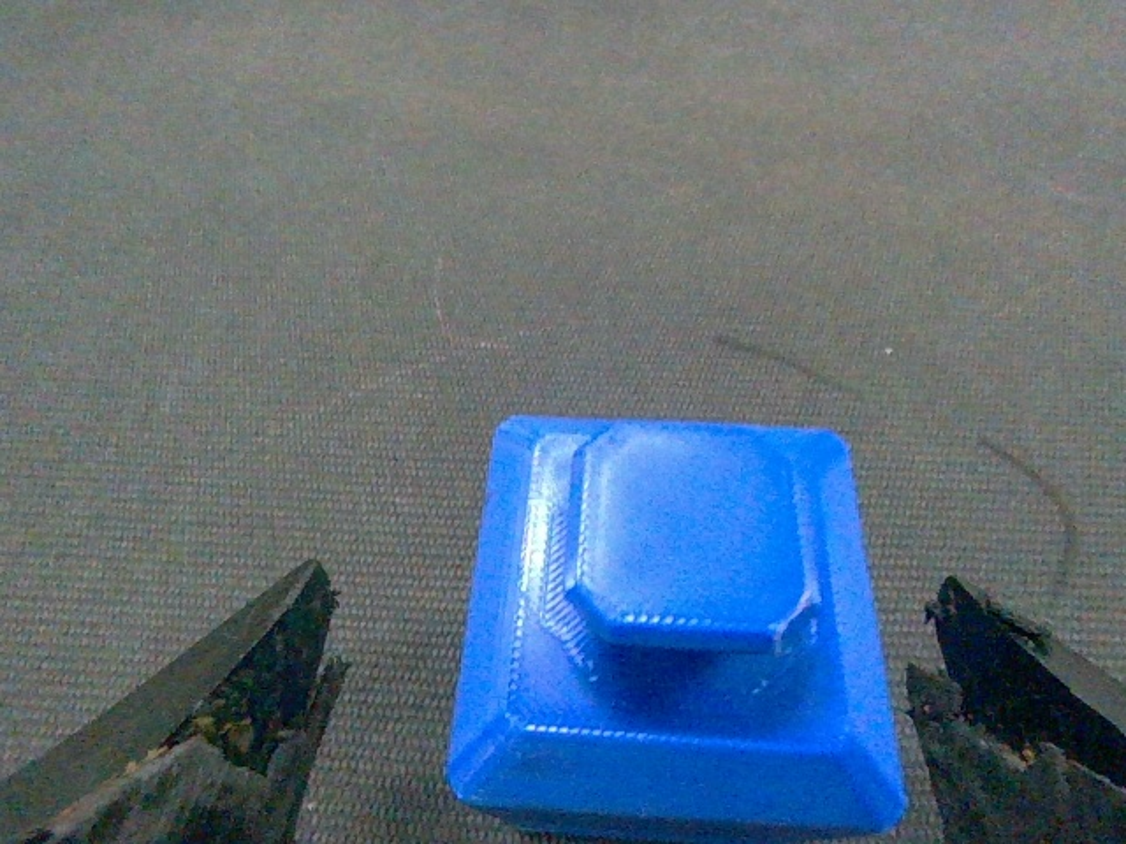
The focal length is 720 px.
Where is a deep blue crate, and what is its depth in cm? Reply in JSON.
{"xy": [674, 681], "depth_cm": 7.0}
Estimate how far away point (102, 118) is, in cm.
26.4
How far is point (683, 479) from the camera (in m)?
0.07
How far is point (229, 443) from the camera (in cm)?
17.5
